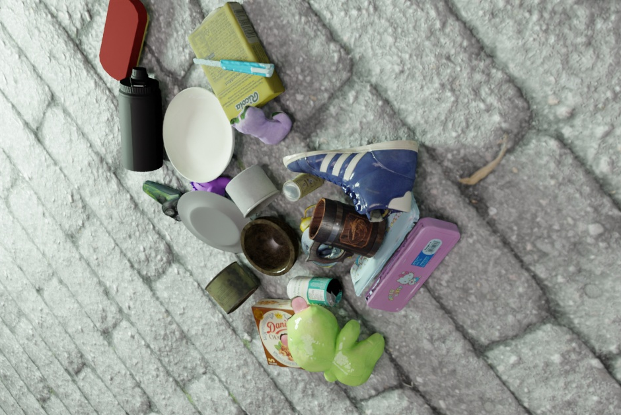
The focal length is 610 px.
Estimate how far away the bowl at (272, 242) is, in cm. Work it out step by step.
Edge pixels: (270, 216), (270, 275)
True size parallel to the image plane: about 11.5 cm
Apparent size = 275 - 216 = 59 px
Depth = focal length * true size / apparent size = 610 * 11.5 / 59 = 118.9 cm
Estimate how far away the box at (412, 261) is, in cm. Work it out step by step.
Edge pixels: (440, 219), (369, 306)
True size parallel to the image plane: about 19.3 cm
Apparent size = sqrt((440 - 369)^2 + (306 - 219)^2) = 112 px
Depth = focal length * true size / apparent size = 610 * 19.3 / 112 = 105.1 cm
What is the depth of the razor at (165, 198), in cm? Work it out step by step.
Edge pixels: (143, 182), (180, 220)
True size parallel to the image plane: about 11.5 cm
Apparent size = sqrt((180 - 143)^2 + (220 - 182)^2) = 53 px
Depth = focal length * true size / apparent size = 610 * 11.5 / 53 = 132.4 cm
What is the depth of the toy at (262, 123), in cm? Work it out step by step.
Edge pixels: (242, 112), (288, 133)
True size parallel to the image plane: about 9.0 cm
Apparent size = sqrt((288 - 242)^2 + (133 - 112)^2) = 51 px
Depth = focal length * true size / apparent size = 610 * 9.0 / 51 = 107.6 cm
